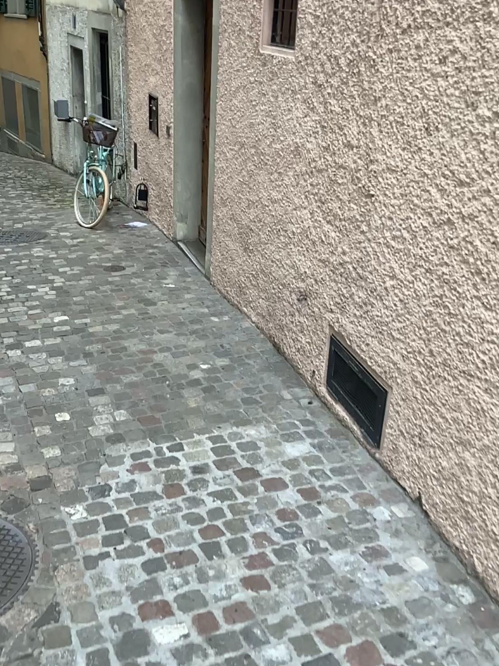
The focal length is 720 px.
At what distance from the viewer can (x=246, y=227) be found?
4577 mm

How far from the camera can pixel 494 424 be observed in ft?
7.35

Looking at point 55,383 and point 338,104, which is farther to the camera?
point 55,383

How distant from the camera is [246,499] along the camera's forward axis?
2.80 meters

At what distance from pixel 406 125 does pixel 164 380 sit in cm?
186

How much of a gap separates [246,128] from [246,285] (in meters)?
0.98

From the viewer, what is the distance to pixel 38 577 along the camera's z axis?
2.34 meters

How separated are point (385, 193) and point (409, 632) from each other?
1.59m

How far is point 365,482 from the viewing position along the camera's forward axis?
2939 millimetres

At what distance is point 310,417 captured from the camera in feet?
11.3

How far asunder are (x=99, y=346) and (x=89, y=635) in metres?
2.33

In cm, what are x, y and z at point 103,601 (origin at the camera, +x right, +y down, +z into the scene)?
(-45, 82, 224)

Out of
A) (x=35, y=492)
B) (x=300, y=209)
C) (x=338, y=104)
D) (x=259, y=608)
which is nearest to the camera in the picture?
(x=259, y=608)

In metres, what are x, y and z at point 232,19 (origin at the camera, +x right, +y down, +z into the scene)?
(-0.10, -1.90, 4.34)

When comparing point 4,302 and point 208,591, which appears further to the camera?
point 4,302

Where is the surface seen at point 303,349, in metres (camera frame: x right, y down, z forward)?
(0.28, 0.09, 3.78)

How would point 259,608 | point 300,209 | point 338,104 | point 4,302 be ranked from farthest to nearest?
point 4,302 > point 300,209 > point 338,104 > point 259,608

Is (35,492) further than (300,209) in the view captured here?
No

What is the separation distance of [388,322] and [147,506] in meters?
1.18

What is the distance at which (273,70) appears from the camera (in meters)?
3.91

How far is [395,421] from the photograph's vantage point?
2907 millimetres

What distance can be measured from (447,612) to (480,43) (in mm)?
1746

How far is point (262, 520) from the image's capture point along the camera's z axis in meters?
2.68
